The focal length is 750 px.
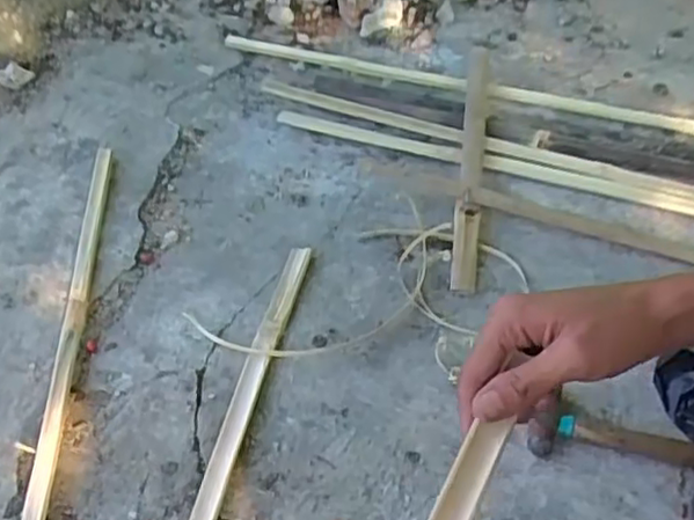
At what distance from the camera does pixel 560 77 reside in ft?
3.550

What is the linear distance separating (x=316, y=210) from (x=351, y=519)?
0.412 meters

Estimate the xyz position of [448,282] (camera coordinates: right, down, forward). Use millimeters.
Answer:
(112, 26, 840)

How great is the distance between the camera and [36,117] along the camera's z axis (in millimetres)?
1076

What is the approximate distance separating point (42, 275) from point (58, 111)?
0.310 meters

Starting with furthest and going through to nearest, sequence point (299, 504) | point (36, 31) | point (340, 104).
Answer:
point (36, 31)
point (340, 104)
point (299, 504)

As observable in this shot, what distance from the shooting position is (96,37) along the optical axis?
47.30 inches

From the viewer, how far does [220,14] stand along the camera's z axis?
1238mm

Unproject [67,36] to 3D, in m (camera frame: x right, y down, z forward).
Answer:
(-0.437, -0.346, 1.210)

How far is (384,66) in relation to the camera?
1.106 metres

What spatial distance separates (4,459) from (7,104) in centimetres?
58.4

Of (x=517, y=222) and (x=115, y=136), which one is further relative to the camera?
(x=115, y=136)

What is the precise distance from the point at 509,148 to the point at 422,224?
15.9 cm

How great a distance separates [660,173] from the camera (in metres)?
0.929

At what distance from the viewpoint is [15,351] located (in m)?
0.802

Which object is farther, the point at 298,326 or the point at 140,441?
the point at 298,326

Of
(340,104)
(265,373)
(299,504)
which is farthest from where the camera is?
(340,104)

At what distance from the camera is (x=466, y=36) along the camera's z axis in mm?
1177

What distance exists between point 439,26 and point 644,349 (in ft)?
2.721

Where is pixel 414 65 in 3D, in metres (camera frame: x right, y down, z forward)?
(0.095, -0.274, 1.115)

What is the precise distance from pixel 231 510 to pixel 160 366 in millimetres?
185

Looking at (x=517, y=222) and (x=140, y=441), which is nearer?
(x=140, y=441)

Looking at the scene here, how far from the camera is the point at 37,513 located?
681mm
